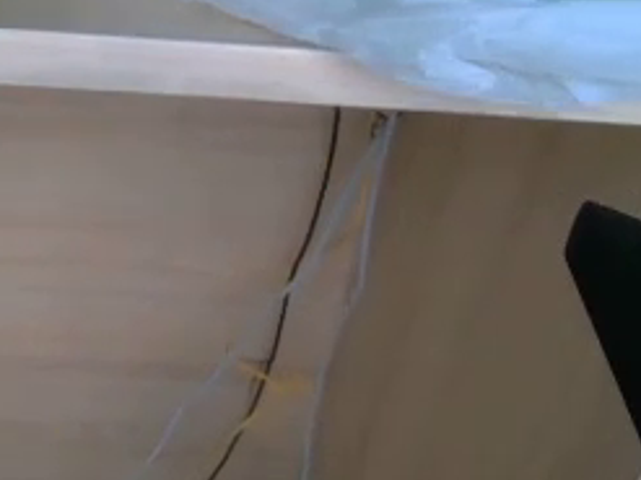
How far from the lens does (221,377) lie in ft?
3.225

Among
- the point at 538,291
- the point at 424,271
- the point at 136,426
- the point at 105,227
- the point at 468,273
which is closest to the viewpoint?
the point at 538,291

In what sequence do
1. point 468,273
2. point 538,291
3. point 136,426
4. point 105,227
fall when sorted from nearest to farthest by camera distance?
point 538,291 → point 468,273 → point 105,227 → point 136,426

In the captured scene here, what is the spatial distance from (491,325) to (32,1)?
0.435 metres

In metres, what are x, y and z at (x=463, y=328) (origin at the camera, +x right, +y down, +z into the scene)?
(0.103, 0.069, 0.658)

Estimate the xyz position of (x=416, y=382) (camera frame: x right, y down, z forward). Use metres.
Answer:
(0.078, 0.124, 0.739)

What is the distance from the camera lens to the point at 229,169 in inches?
32.55

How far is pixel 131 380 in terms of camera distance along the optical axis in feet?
3.192

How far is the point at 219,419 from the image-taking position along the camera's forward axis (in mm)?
1024

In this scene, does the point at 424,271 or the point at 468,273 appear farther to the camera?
the point at 424,271

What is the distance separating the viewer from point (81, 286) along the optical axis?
88.2 centimetres

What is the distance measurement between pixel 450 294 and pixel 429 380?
0.080m

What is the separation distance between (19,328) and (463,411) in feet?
1.664

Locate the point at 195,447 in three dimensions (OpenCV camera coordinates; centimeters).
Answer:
(-16.1, 26.7, 105.3)

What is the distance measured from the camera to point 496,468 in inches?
23.71

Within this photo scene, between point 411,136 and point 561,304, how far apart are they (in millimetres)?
278

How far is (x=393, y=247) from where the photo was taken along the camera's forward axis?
802mm

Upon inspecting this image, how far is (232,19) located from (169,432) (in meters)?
0.835

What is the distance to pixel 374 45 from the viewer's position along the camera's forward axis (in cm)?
24.4

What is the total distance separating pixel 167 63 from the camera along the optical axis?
25.8cm

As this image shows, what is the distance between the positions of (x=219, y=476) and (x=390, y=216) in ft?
1.572

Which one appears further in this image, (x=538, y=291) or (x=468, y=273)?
(x=468, y=273)

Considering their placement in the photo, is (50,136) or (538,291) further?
(50,136)
